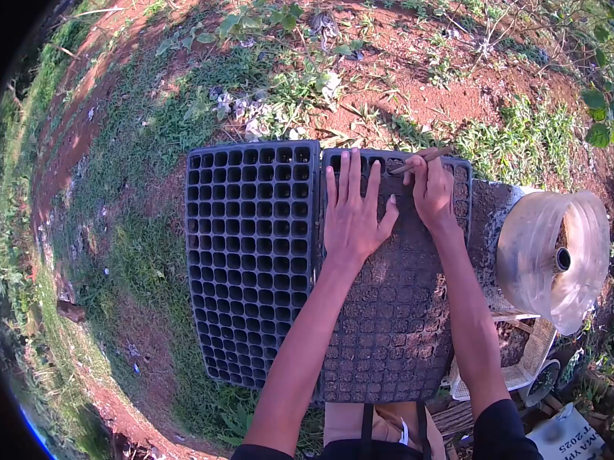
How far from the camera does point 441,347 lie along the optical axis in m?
0.37

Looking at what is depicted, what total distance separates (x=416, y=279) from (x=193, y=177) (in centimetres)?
46.2

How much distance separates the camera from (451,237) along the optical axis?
298 mm

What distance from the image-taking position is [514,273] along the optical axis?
0.875ft

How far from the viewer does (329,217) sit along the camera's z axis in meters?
0.37

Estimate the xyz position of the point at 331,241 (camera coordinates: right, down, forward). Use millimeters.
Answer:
(38, 18, 367)

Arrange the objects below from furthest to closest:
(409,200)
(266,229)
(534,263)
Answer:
(266,229)
(409,200)
(534,263)

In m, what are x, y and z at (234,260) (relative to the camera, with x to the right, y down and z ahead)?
(-0.136, 0.056, 0.423)

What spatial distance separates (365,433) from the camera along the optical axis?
1.203 ft

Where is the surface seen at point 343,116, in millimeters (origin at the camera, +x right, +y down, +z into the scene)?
(172, -573, 1077)

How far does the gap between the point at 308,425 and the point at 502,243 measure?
142.7 centimetres

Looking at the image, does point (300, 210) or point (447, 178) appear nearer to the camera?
point (447, 178)

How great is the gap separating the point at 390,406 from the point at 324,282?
49.6 centimetres

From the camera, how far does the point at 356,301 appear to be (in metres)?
0.39

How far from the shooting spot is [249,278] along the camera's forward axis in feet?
1.38

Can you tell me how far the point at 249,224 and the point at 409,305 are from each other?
1.049 ft

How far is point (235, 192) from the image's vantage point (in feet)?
1.35

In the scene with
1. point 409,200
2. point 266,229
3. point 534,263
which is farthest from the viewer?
point 266,229

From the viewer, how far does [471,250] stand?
0.39 m

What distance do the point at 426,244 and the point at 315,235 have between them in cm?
19.1

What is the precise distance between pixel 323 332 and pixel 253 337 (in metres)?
0.21

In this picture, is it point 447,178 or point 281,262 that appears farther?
point 281,262
